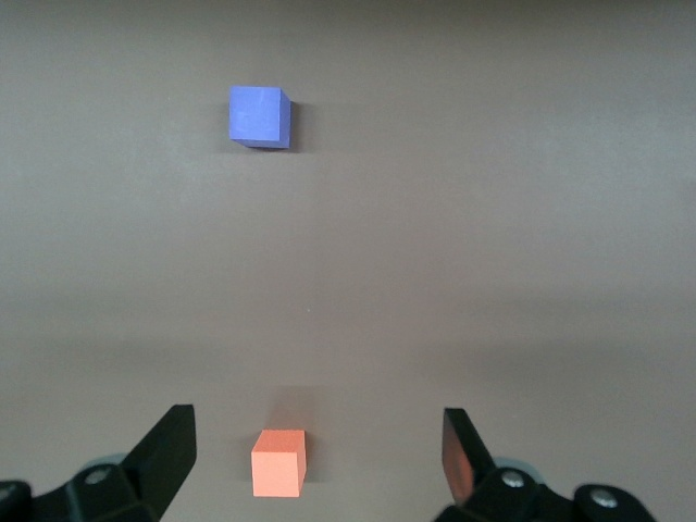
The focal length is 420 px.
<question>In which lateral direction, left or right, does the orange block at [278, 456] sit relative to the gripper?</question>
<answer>Left.</answer>
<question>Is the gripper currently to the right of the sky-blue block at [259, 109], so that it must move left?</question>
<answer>Yes.</answer>
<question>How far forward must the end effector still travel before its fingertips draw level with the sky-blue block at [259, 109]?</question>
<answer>Roughly 13.6 in.</answer>
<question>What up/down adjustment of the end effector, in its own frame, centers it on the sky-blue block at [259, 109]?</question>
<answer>Up 7.8 in.</answer>
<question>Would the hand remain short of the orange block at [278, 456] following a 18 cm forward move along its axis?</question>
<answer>Yes.</answer>
